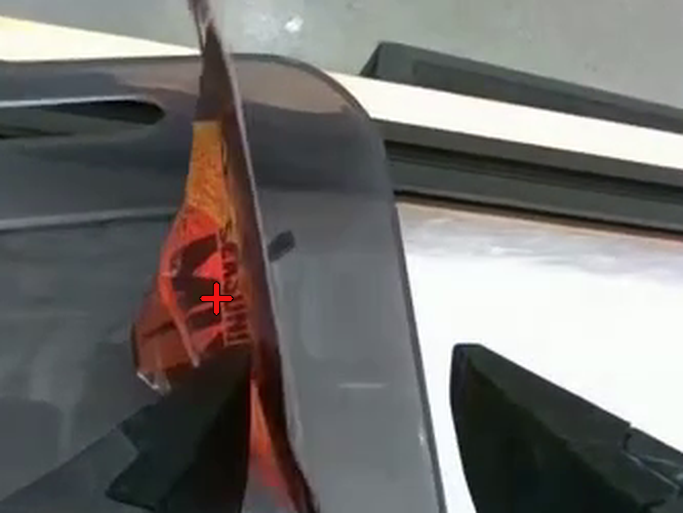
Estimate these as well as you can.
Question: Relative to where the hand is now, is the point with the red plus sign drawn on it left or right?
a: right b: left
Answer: b

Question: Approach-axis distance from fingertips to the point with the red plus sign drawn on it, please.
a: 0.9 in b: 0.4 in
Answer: a

